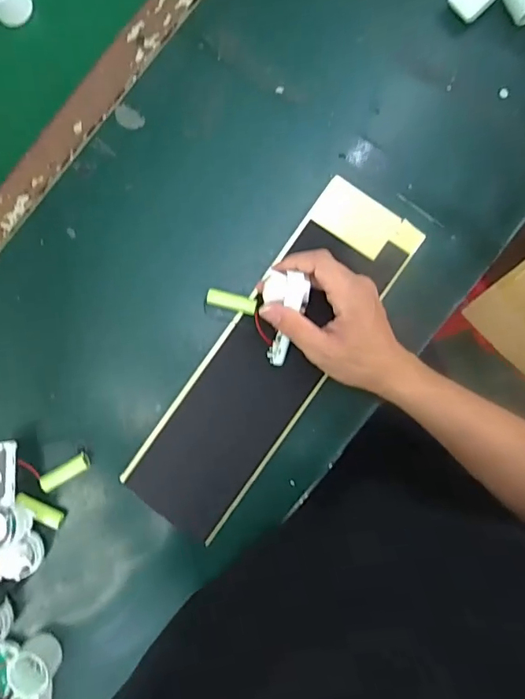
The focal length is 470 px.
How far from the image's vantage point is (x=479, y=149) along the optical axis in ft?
1.540

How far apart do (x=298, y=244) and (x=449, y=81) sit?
0.230m

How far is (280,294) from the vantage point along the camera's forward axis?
0.394 m

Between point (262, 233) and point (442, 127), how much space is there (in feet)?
0.688

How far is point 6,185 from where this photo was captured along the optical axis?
455 mm

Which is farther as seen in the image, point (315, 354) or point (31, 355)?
point (31, 355)

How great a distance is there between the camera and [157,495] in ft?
1.552

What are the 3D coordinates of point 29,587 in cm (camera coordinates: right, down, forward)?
(-24.6, 24.7, 48.7)

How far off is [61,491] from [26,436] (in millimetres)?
67

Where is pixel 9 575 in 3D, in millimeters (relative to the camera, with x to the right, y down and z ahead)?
(-245, 215, 446)

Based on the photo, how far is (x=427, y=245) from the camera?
18.62 inches

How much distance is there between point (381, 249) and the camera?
18.29 inches

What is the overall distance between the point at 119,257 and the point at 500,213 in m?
0.381

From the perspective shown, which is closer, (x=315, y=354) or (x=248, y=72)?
(x=315, y=354)

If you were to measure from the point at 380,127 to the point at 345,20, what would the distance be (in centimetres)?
12.1

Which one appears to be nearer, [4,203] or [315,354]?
[315,354]

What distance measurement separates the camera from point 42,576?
48.0 centimetres

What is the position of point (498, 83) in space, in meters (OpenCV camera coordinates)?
(0.237, -0.272, 0.474)

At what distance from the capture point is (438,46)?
47.0cm

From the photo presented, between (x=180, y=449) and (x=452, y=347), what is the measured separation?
0.291 meters

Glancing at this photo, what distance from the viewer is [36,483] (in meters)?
0.466
